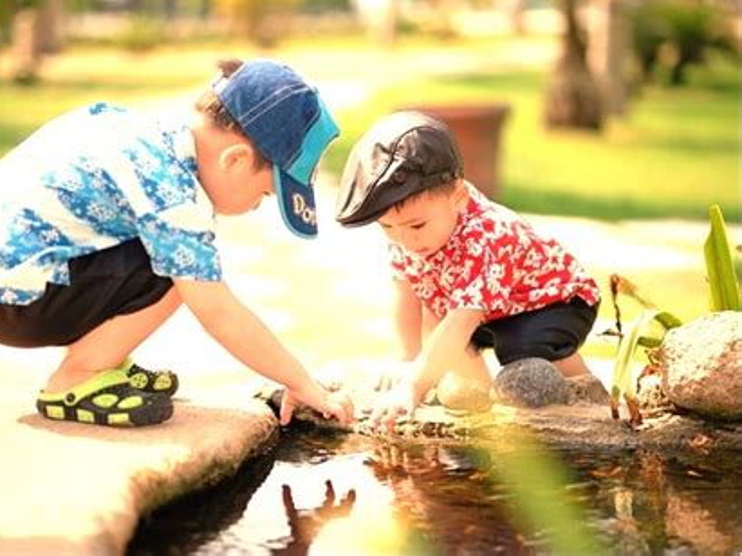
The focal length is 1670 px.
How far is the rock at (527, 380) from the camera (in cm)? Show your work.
Edge pixels: (494, 384), (568, 384)
Physical size: about 17.9 cm
Size in the image = 568 - 494 = 74 px
Depth = focal length * physical size / size in the image = 1670 * 17.9 / 74 = 404.0 cm
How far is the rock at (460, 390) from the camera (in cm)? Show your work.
Edge pixels: (437, 385), (492, 404)
Physical size: about 13.9 cm
Size in the image = sqrt((492 - 437)^2 + (404 - 385)^2) = 58 px
Depth = focal length * physical size / size in the image = 1670 * 13.9 / 58 = 400.2 cm
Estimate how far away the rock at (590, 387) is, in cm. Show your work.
Edge pixels: (569, 394), (609, 394)
Physical size: about 9.9 cm
Size in the image = 609 - 569 = 40 px
Depth = focal length * physical size / size in the image = 1670 * 9.9 / 40 = 413.3 cm
